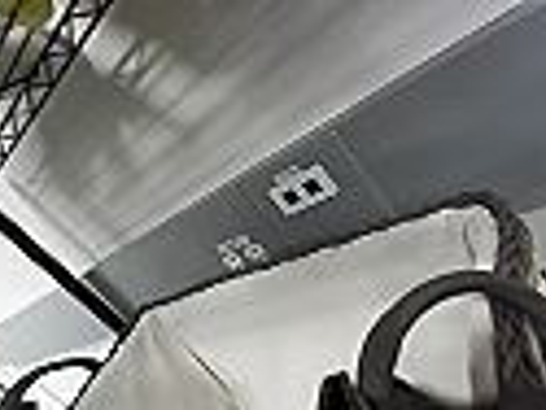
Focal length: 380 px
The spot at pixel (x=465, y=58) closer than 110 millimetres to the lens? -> nope
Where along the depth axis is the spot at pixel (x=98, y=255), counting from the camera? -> about 673 millimetres
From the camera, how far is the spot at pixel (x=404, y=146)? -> about 287 millimetres
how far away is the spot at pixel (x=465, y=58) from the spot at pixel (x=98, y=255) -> about 633 millimetres
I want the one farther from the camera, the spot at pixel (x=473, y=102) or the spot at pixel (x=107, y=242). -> the spot at pixel (x=107, y=242)
